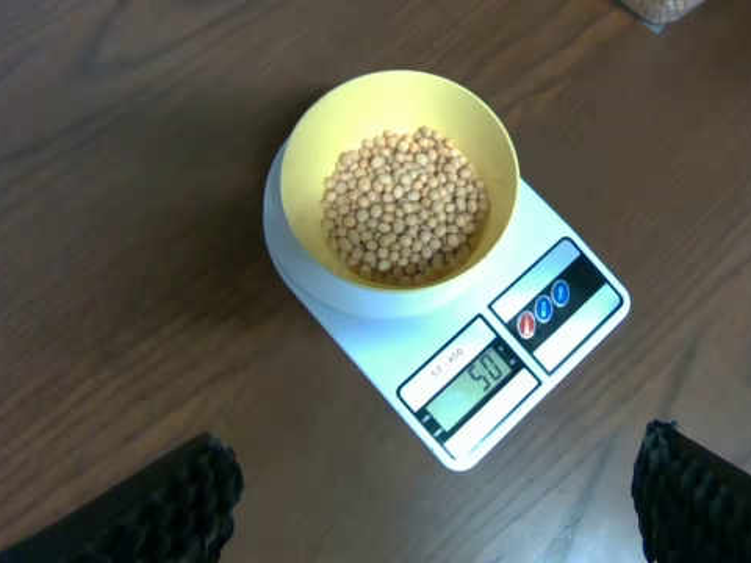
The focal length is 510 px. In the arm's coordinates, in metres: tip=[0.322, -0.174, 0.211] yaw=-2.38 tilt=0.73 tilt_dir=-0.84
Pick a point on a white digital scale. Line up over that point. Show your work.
White digital scale: at (462, 358)
Where the gripper would land: (424, 436)
Gap right in the image ≈ 0.021 m
Gap up in the image ≈ 0.044 m
Image right, in the arm's axes = (cos(yaw), sin(yaw)) = (cos(-2.38), sin(-2.38)) = (-0.724, -0.690)
Image up, in the arm's axes = (-sin(yaw), cos(yaw)) = (0.690, -0.724)
Move = gap right × image right + gap up × image up = 0.021 × (-0.724, -0.690) + 0.044 × (0.690, -0.724) = (0.015, -0.046) m
Target = tip + move = (0.322, -0.174) + (0.015, -0.046) = (0.337, -0.220) m
Distance to move = √(0.015² + (-0.046)²) = 0.048 m
Lined up before the move (within 0.02 m)? 0.048 ≥ 0.02, so no
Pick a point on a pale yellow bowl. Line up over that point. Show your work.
Pale yellow bowl: at (396, 100)
Where the gripper would land: (424, 436)
Gap right in the image ≈ -0.019 m
Gap up in the image ≈ 0.178 m
Image right, in the arm's axes = (cos(yaw), sin(yaw)) = (cos(-2.38), sin(-2.38)) = (-0.724, -0.690)
Image up, in the arm's axes = (-sin(yaw), cos(yaw)) = (0.690, -0.724)
Move = gap right × image right + gap up × image up = -0.019 × (-0.724, -0.690) + 0.178 × (0.690, -0.724) = (0.137, -0.116) m
Target = tip + move = (0.322, -0.174) + (0.137, -0.116) = (0.459, -0.290) m
Distance to move = √(0.137² + (-0.116)²) = 0.180 m
Lined up before the move (within 0.02 m)? 0.180 ≥ 0.02, so no
